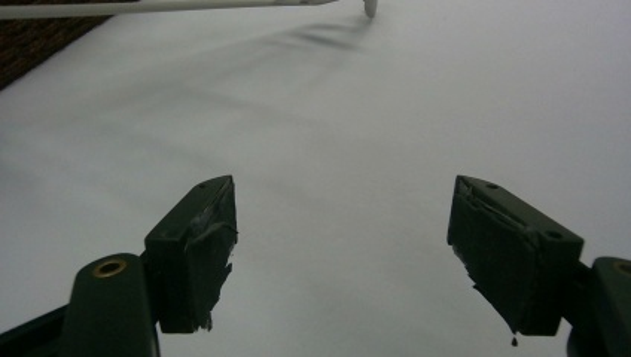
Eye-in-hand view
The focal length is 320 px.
The distance from the camera to pixel (204, 284) is 7.7cm.
The distance from the white table sheet located at (356, 112) to pixel (98, 78) is 24.4cm.
Relative to the camera, the white table sheet located at (356, 112) sits at a depth of 24.3cm.
Relative to the camera, pixel (347, 130) sits at a depth of 23.3cm.
Looking through the camera, pixel (98, 78) is about 30.0cm away.
The distance from pixel (468, 142) to pixel (276, 274) is 15.2cm.
